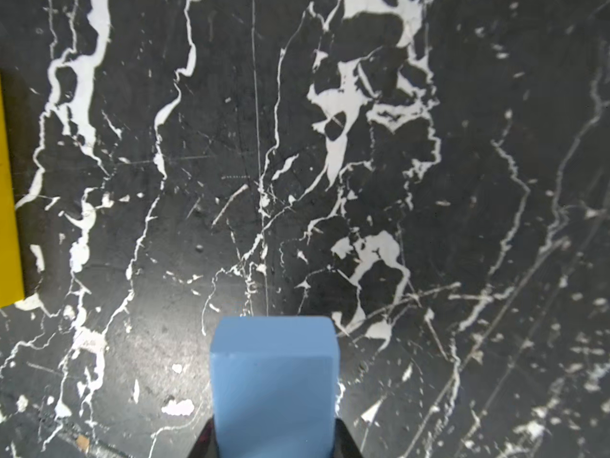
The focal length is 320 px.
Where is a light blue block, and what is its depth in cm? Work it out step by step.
Pixel: (274, 358)
Edge pixels: (215, 426), (334, 426)
Size in the image = 334 - 215 = 119 px
Real size ≈ 2.8 cm
Depth = focal length × real size / size in the image = 320 × 2.8 / 119 = 7.5 cm
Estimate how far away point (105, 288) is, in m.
0.14
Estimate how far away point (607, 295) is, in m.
0.12
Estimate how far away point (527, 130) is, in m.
0.11
